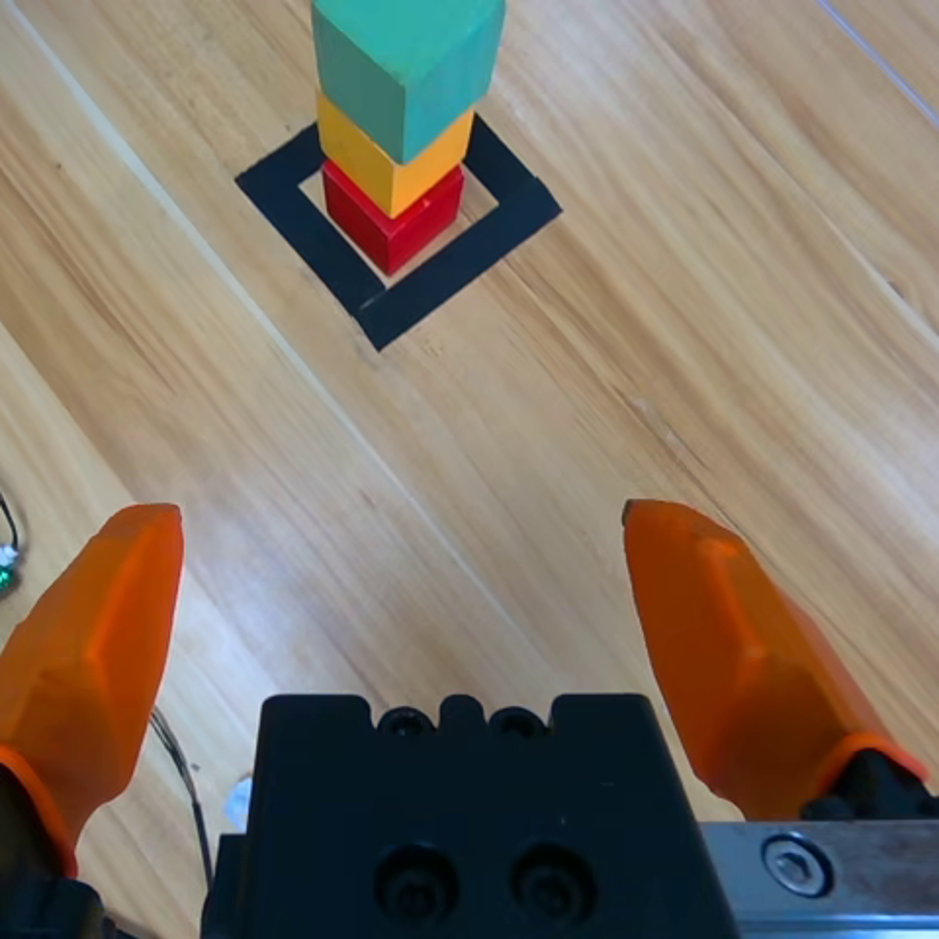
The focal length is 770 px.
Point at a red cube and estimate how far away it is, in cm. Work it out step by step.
Pixel: (388, 239)
Opposite edges: (331, 216), (450, 222)
Size in the image = sqrt((450 - 331)^2 + (222 - 216)^2) = 119 px
Real size ≈ 5.1 cm
Depth = focal length * real size / size in the image = 770 * 5.1 / 119 = 33.0 cm
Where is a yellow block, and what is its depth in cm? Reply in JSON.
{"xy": [394, 184], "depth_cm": 26.7}
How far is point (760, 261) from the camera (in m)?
0.328
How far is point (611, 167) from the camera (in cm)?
33.5
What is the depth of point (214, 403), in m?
0.326
